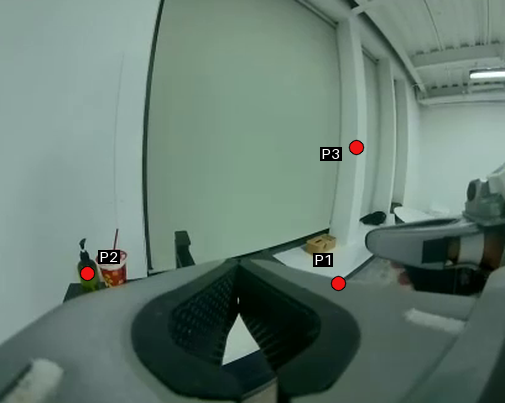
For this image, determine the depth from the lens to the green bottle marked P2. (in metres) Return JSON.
{"result_m": 0.39}
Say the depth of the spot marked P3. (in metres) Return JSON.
{"result_m": 1.38}
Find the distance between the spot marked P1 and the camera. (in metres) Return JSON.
{"result_m": 0.08}
